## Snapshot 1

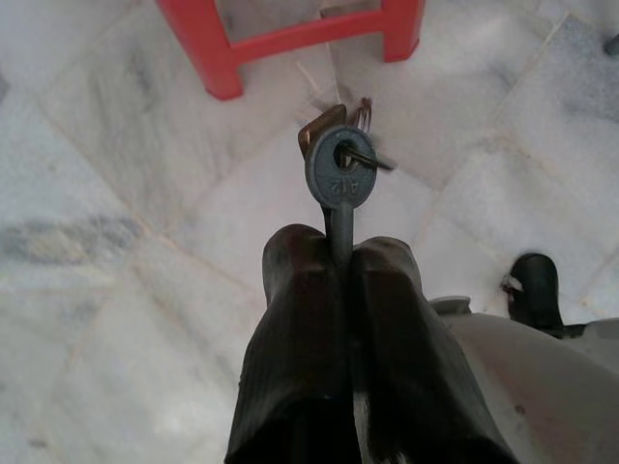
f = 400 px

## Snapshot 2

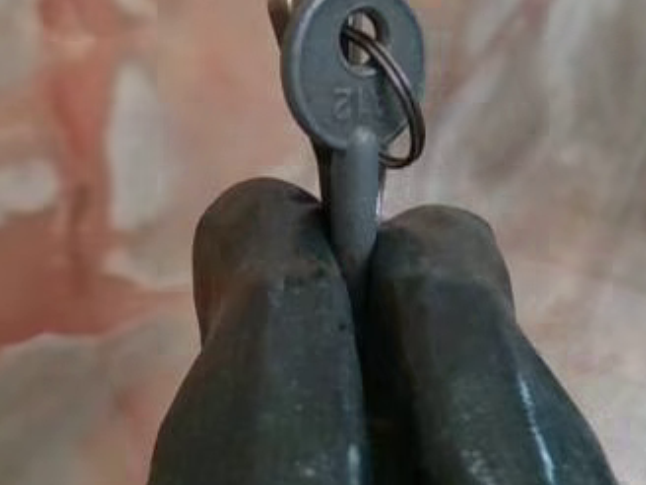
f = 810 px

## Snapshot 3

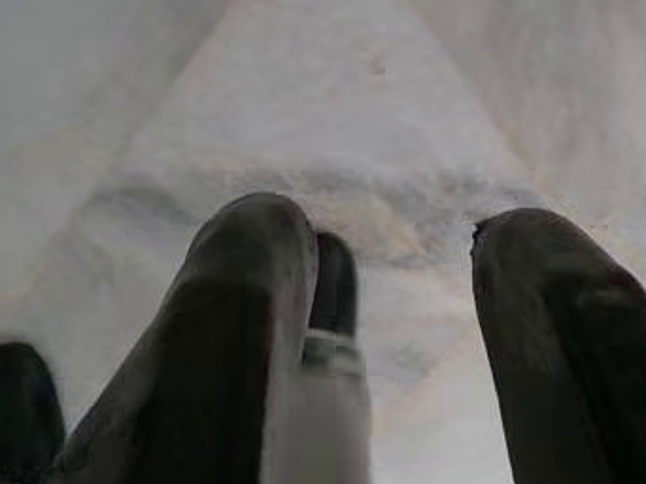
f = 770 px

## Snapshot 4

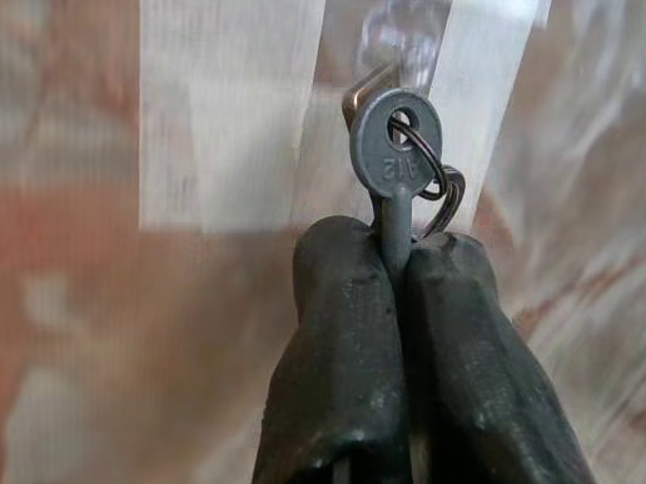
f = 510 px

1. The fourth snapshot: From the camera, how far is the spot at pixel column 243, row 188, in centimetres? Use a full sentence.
The distance between the lens and the spot at pixel column 243, row 188 is 11.0 cm.
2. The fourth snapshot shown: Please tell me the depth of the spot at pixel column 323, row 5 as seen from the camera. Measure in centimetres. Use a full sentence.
The distance from the camera to the spot at pixel column 323, row 5 comes out to 9.9 cm.
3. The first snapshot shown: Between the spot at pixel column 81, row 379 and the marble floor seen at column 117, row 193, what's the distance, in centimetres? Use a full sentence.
The spot at pixel column 81, row 379 and the marble floor seen at column 117, row 193 are 33.4 cm apart.
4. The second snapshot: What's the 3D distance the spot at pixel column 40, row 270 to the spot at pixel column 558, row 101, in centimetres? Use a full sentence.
The segment joining the spot at pixel column 40, row 270 and the spot at pixel column 558, row 101 has a length of 25.4 cm.
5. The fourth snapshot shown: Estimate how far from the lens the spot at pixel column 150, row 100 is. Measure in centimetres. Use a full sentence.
Relative to the camera, the spot at pixel column 150, row 100 sits at a depth of 9.2 cm.
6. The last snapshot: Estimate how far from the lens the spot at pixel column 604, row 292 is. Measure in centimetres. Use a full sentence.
In camera coordinates, the spot at pixel column 604, row 292 has a depth of 25.2 cm.
